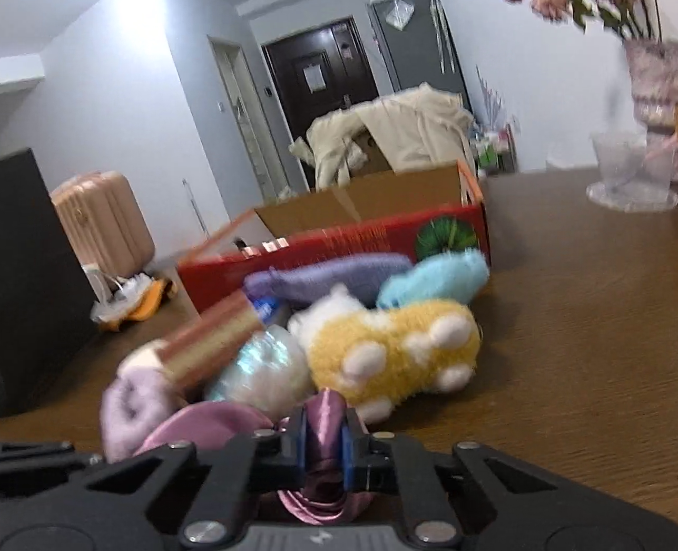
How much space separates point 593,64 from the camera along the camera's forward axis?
0.741 m

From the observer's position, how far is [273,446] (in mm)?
91

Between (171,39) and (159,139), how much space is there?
0.828 metres

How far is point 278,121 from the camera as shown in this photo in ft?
14.553

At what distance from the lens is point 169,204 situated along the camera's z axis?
2.921 metres

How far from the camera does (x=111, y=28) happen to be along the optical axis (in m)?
2.291

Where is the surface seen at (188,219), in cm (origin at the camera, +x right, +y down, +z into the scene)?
(-119.0, -47.3, 296.0)

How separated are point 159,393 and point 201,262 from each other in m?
0.211

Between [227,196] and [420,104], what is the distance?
2189mm

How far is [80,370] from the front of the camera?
1.357ft

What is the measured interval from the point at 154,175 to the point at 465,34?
8.156 ft

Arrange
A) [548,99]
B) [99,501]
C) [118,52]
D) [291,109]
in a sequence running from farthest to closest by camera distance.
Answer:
[291,109] > [118,52] > [548,99] > [99,501]

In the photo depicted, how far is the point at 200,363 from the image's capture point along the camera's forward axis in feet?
0.729

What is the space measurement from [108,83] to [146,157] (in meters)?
0.760

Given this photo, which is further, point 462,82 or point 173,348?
point 462,82

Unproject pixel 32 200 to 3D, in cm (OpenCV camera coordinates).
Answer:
(-46.0, -13.3, 45.5)

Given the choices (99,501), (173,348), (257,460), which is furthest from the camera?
(173,348)

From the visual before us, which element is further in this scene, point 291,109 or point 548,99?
point 291,109

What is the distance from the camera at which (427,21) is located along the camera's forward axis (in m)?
2.476

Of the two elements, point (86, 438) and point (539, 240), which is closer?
point (86, 438)

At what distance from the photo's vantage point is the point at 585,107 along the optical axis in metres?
0.886

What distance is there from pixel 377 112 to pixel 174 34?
7.840 ft

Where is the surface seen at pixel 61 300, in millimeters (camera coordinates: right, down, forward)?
(-411, 25, 476)
